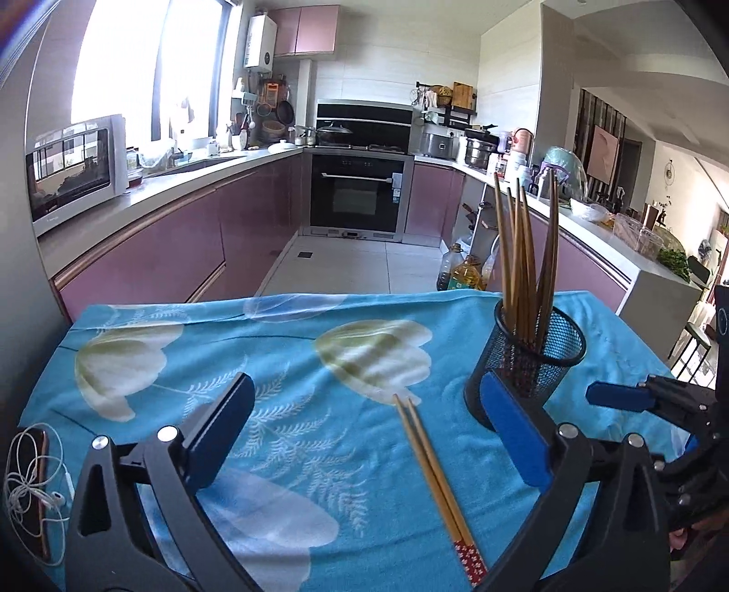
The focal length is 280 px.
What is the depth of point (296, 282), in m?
1.810
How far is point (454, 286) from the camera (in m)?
1.632
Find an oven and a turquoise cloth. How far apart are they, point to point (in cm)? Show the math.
Oven: pixel (360, 192), depth ≈ 228.8 cm
Turquoise cloth: pixel (320, 498), depth ≈ 16.2 cm
Offset across the image ≈ 101.5 cm
Depth offset = 228.8 - 16.2 = 212.6 cm
Distance = sqrt(offset across the image^2 + depth offset^2) = sqrt(101.5^2 + 212.6^2) = 235.6 cm
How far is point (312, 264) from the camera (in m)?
2.032
